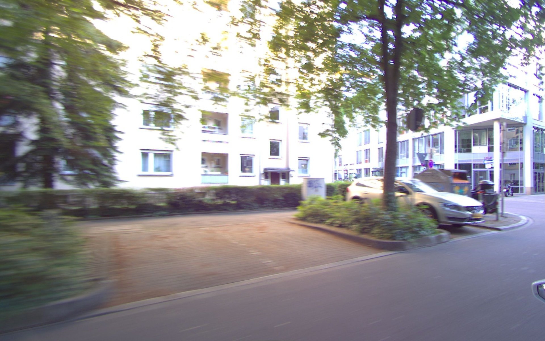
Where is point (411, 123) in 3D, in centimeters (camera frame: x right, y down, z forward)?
(358, -123, 733)

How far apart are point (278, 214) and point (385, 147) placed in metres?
4.53

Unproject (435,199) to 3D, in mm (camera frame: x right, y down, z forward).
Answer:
(4642, 756, 8067)

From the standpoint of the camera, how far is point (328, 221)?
826 cm

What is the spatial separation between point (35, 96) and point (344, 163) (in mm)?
52988

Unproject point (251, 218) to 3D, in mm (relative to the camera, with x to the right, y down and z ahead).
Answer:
(-776, 1496, 9414)

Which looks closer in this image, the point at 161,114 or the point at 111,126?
the point at 161,114

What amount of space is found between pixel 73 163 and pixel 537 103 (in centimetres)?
3948

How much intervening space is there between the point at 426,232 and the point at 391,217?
826 millimetres

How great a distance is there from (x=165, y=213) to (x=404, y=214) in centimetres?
780

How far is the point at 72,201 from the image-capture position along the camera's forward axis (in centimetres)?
900

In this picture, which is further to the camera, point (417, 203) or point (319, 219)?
point (319, 219)

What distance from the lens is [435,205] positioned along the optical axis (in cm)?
798

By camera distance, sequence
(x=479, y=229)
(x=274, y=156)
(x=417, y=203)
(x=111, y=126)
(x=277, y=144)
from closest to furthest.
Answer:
(x=417, y=203) < (x=479, y=229) < (x=111, y=126) < (x=274, y=156) < (x=277, y=144)

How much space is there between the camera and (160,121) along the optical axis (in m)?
7.77

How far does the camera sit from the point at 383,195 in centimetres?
721

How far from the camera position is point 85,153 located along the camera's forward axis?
1163 centimetres

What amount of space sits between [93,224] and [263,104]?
5.76 meters

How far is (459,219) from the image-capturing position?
7.79 m

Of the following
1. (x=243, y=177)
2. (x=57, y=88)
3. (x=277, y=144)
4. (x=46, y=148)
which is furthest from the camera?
(x=277, y=144)

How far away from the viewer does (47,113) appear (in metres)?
9.26

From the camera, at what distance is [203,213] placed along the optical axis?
33.6ft

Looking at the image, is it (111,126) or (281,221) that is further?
(111,126)
